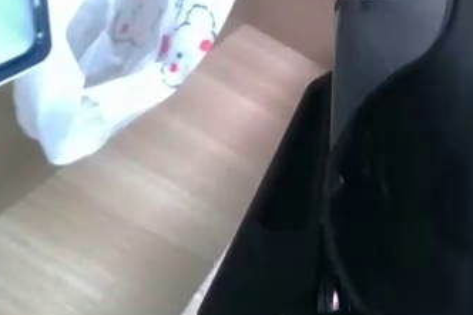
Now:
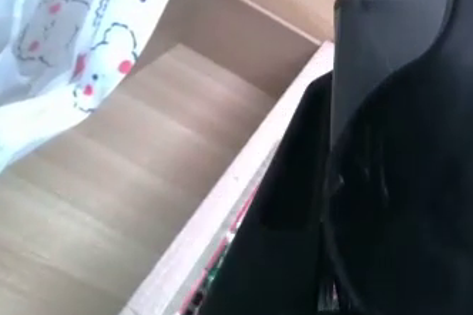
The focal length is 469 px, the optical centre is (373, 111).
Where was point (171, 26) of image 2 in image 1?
[240, 6]
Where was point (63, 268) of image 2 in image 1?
[155, 231]
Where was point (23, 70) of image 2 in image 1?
[116, 51]
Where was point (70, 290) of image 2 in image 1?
[162, 250]
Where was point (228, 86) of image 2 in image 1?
[291, 63]
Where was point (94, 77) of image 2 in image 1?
[178, 56]
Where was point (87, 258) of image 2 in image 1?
[175, 223]
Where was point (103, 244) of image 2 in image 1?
[188, 210]
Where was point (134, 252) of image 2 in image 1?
[215, 219]
